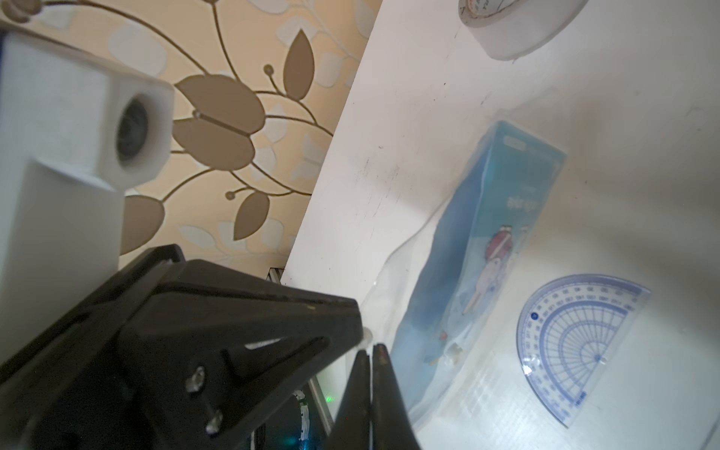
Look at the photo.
Left or right of the gripper: the tape roll at (x=513, y=27)?
Options: right | left

right

Report the distance the tape roll at (x=513, y=27) lies ahead of the fingertips along the gripper's heading.
Options: 13 centimeters | 9 centimeters | 6 centimeters | 19 centimeters

19 centimeters

How much do I need to move up or down, in my own frame, to center the gripper on the tape roll at (x=513, y=27)?
Options: up 13 centimeters | down 13 centimeters

up 13 centimeters

